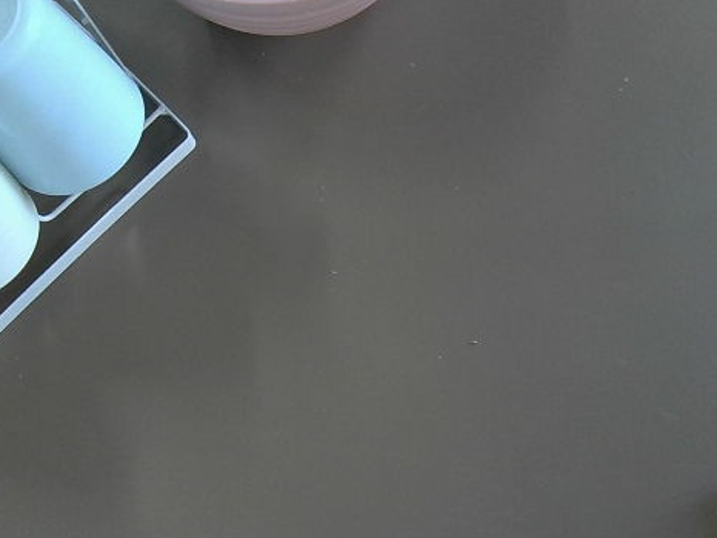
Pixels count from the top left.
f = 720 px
Operator: How far away from the viewer does the spot at pixel (442, 375) sit (m)? Number only.
Robot: 0.411
Operator: Depth estimate for the spot at pixel (377, 145), please. Answer in m. Number only.
Robot: 0.439
Operator: Range to the spot at pixel (345, 411) (m)? Number only.
Robot: 0.407
